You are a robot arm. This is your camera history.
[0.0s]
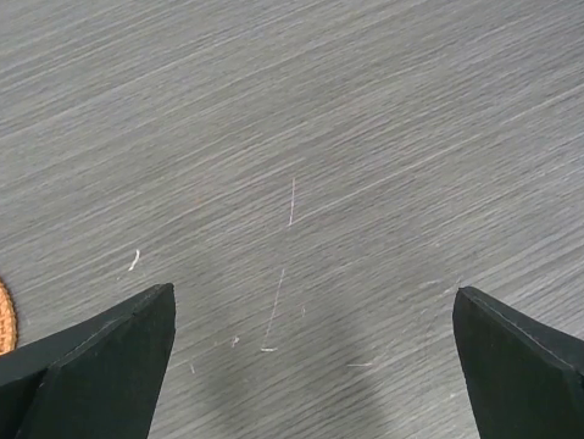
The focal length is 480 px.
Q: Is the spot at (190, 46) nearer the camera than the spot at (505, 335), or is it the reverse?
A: The spot at (505, 335).
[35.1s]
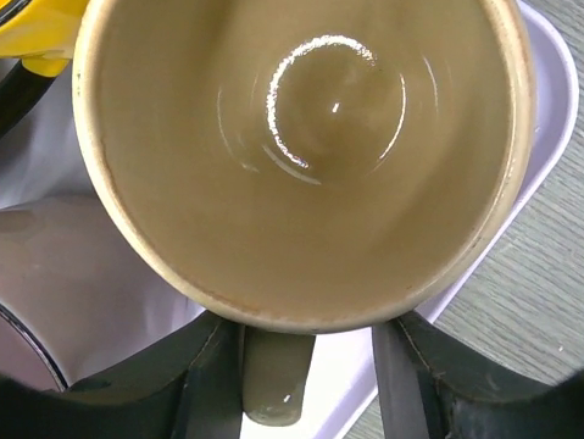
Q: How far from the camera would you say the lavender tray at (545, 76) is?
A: 6.1 inches.
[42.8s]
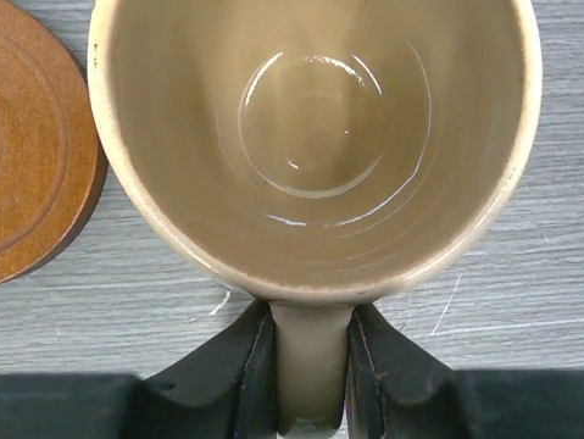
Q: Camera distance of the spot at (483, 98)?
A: 4.6 inches.
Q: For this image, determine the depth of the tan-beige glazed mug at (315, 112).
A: 6.7 inches.
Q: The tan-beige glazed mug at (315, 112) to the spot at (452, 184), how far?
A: 2.6 inches.
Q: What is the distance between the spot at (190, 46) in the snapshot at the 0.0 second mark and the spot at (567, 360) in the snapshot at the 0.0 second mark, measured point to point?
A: 11.2 inches.
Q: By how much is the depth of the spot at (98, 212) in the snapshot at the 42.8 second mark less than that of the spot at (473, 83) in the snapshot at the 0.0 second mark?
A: 3.6 inches.
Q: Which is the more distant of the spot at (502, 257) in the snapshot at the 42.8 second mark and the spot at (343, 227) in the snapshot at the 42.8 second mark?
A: The spot at (502, 257) in the snapshot at the 42.8 second mark.
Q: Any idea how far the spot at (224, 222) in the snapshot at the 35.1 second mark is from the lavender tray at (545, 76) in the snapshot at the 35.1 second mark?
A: 4.7 inches.
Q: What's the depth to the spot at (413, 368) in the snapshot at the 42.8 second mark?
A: 3.1 inches.
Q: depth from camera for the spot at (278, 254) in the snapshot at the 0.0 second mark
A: 10.3 inches.
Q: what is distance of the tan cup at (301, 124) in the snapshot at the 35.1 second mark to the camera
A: 4.9 inches.
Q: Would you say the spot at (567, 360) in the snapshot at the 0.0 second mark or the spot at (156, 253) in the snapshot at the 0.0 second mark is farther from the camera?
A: The spot at (156, 253) in the snapshot at the 0.0 second mark.
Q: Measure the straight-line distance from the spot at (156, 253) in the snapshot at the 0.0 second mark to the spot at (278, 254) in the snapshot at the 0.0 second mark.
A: 2.7 inches.
